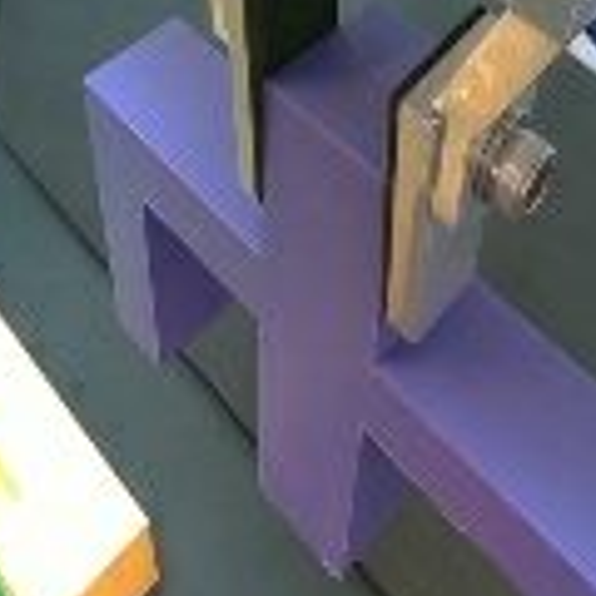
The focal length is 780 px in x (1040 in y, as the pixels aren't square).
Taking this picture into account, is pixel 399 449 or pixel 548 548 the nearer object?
pixel 548 548

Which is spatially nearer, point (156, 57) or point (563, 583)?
point (563, 583)

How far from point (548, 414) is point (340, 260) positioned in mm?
46

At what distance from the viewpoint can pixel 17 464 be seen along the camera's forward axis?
0.358m

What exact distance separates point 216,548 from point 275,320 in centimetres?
24.8

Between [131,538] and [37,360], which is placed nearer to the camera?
[131,538]

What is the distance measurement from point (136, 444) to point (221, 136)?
0.872ft

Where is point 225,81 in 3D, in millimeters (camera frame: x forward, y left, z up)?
(197, 18, 40)

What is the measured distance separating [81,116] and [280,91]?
37.1 cm

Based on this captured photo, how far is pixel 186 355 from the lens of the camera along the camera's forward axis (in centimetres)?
44.5

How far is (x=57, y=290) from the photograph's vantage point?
0.474m

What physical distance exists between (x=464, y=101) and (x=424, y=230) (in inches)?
0.77

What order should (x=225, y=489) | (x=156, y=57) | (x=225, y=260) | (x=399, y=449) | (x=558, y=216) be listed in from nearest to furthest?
1. (x=399, y=449)
2. (x=225, y=260)
3. (x=156, y=57)
4. (x=558, y=216)
5. (x=225, y=489)

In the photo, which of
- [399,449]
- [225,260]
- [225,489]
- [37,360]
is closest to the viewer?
[399,449]

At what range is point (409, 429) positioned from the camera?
0.499ft

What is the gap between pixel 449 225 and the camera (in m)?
0.122

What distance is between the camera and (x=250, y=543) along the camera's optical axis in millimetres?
401

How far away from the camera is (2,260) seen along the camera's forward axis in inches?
19.01

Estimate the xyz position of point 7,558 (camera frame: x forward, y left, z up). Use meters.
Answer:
(0.335, 0.128, -0.086)

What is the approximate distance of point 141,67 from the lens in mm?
199

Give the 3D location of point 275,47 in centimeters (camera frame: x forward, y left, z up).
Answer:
(14.3, 0.4, 3.4)

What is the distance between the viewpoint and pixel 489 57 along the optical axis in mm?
114

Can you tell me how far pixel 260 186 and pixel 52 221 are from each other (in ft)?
1.219
